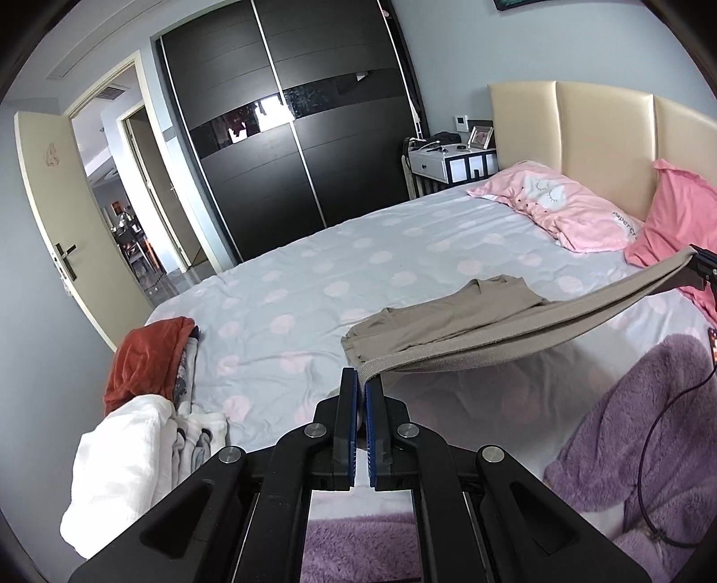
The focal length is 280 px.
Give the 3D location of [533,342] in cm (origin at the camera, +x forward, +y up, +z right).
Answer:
(12.3, -2.3, 9.3)

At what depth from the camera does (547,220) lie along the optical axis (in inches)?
27.12

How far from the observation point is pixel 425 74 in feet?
4.67

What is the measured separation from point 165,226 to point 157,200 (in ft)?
1.11

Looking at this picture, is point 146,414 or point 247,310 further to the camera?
point 247,310

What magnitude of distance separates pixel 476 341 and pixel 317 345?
0.48m

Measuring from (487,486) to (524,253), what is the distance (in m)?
0.73

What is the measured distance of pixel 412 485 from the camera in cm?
6.3

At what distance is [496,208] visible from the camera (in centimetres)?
88.6

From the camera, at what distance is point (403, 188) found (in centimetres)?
201.3

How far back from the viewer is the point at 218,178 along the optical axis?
162.1 cm

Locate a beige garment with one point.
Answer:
(471,332)

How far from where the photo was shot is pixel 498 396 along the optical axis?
35.5cm

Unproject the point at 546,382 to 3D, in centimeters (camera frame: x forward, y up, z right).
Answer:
(33.9, -12.8, 29.4)

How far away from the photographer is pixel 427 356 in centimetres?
12.0

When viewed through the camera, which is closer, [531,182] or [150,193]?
[531,182]

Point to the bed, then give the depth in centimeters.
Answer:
(335,269), 81.6 centimeters

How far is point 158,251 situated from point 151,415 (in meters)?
3.13
